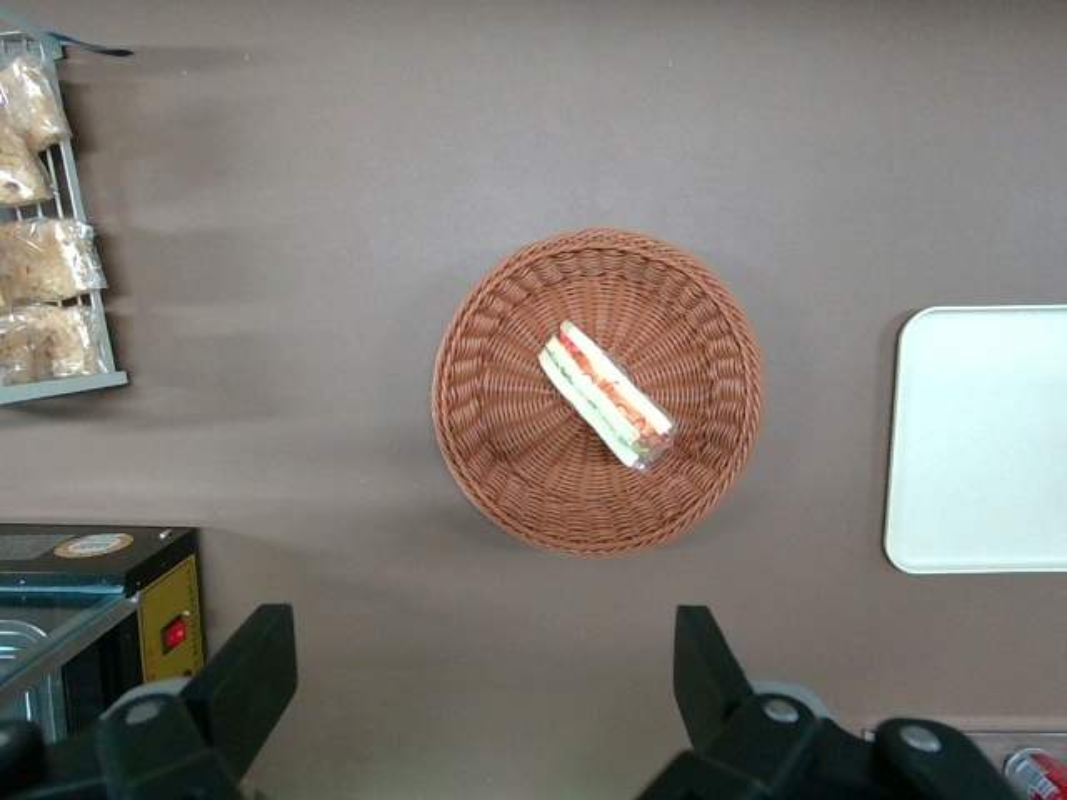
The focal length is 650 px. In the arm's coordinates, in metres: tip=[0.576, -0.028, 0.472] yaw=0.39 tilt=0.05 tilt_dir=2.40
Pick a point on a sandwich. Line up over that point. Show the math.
Sandwich: pixel (604, 395)
Going straight down, the gripper lands at: (533, 403)
Offset right in the image ≈ 0.062 m
Offset up in the image ≈ 0.014 m
Image right, in the arm's axes = (cos(yaw), sin(yaw)) = (cos(0.39), sin(0.39)) = (0.925, 0.380)
Image up, in the arm's axes = (-sin(yaw), cos(yaw)) = (-0.380, 0.925)
Move = offset right × image right + offset up × image up = 0.062 × (0.925, 0.380) + 0.014 × (-0.380, 0.925) = (0.052, 0.037) m
New position = tip + move = (0.576, -0.028) + (0.052, 0.037) = (0.628, 0.009) m
Distance to move = √(0.052² + 0.037²) = 0.064 m
Lined up to begin with (within 0.02 m)? 0.064 ≥ 0.02, so no
